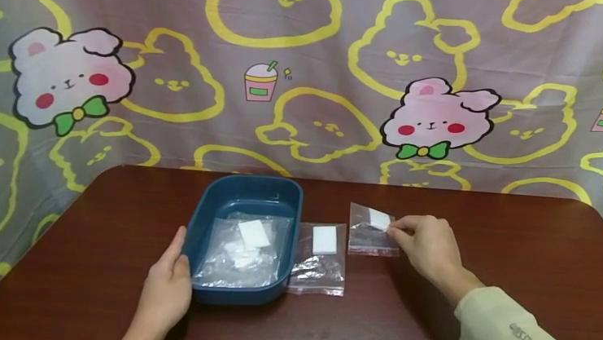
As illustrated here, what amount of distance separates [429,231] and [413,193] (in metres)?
0.270

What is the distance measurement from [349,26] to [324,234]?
38.3cm

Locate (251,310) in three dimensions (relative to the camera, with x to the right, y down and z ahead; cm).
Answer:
(-6.8, 21.6, 57.0)

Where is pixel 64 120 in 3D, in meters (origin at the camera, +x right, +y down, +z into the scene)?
(-0.391, -0.093, 0.689)

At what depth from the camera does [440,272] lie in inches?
19.21

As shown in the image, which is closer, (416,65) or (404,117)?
(416,65)

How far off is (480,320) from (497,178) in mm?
415

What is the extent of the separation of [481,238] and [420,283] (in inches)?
7.36

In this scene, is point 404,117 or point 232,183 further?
point 232,183

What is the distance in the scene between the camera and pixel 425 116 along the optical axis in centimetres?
64.7

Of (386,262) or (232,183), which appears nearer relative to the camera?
(386,262)

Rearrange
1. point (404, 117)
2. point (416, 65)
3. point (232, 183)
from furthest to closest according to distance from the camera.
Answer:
point (232, 183)
point (404, 117)
point (416, 65)

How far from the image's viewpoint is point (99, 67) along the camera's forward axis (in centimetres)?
67.5

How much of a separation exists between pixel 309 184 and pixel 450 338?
0.404 metres

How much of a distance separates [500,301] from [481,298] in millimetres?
21

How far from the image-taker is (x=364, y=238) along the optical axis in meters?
0.600

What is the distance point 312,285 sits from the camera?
1.972 ft

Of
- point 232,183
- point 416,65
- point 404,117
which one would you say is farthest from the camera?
point 232,183

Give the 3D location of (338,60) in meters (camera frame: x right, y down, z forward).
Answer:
(0.059, -0.194, 0.599)

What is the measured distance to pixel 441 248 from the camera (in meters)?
0.508

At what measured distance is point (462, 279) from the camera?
479 mm

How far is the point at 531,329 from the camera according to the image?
0.378 meters

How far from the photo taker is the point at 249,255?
62.4 centimetres
